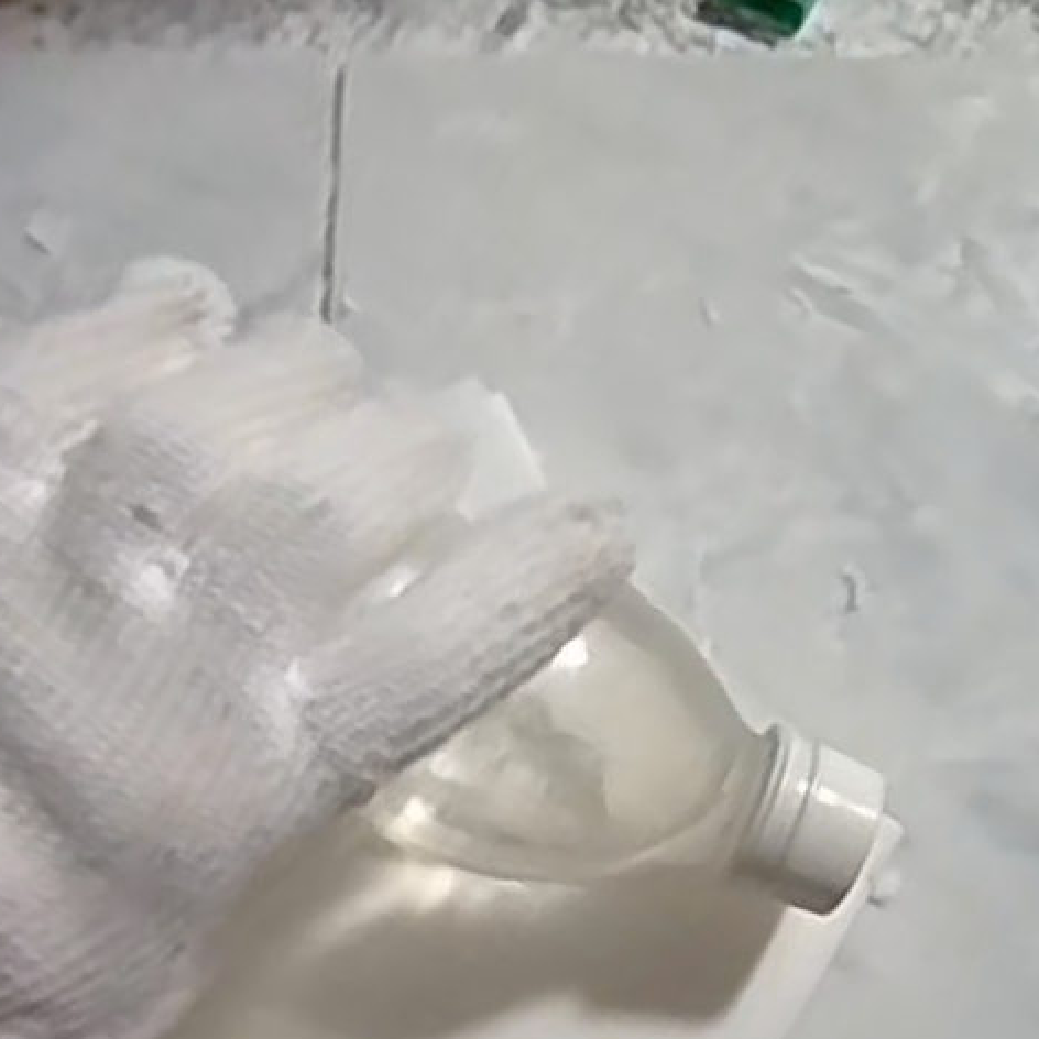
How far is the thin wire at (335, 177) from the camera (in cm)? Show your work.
Opposite edges: (338, 65), (328, 322)
Physical span: about 6.6 cm
Span in pixels = sqrt((338 - 328)^2 + (322 - 65)^2) = 257 px
Focal length: about 1690 px
Distance = focal length * physical span / span in pixels = 1690 * 6.6 / 257 = 43.4 cm
